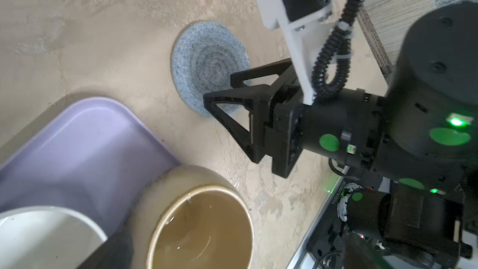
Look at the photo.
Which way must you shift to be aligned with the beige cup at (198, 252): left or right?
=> left
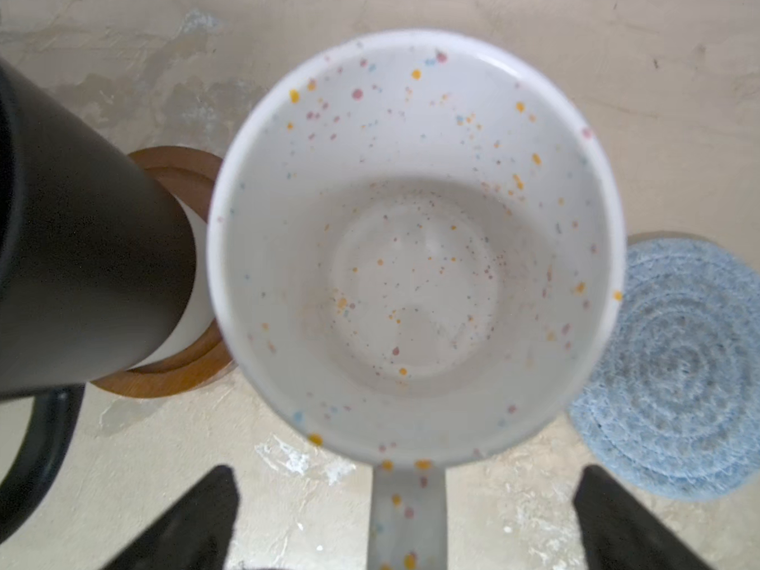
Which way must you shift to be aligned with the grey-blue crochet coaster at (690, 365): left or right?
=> right
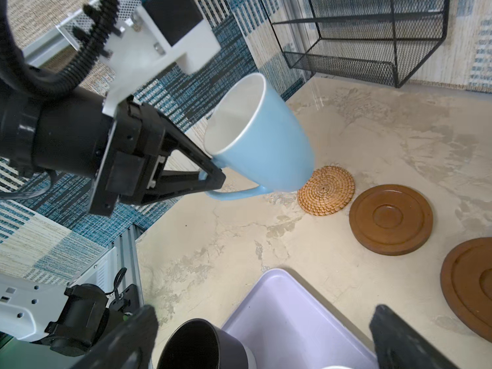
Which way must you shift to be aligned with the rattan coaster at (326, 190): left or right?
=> right
